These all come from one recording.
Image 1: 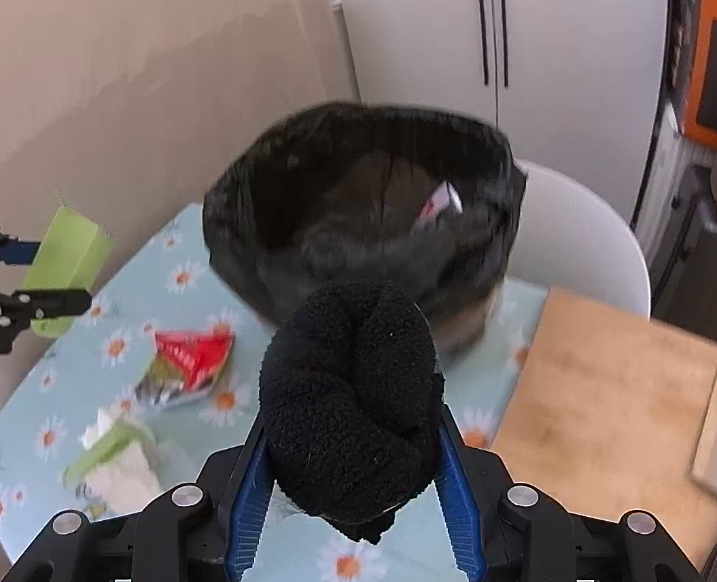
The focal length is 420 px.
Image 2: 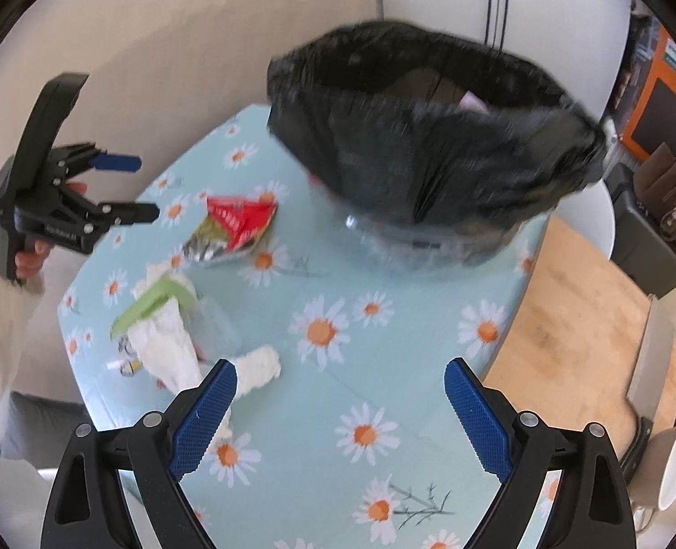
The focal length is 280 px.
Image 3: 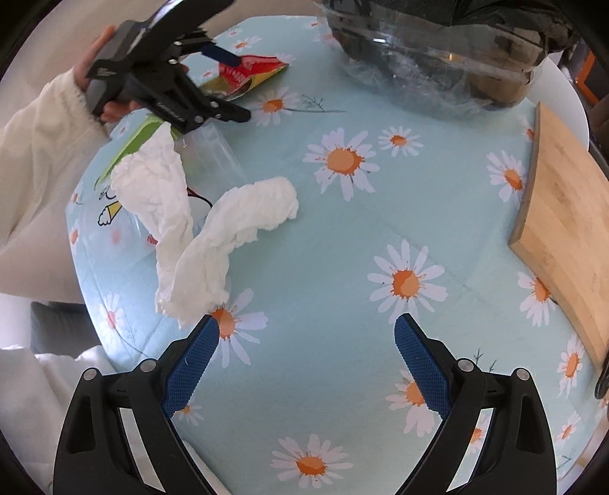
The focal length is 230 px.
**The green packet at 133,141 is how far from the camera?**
12.9 centimeters

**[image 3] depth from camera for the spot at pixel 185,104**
13.7 centimeters

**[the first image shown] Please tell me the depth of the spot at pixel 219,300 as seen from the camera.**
50.7 centimeters

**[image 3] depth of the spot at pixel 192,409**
15.0 centimeters

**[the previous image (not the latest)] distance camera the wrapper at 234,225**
32.4 centimeters

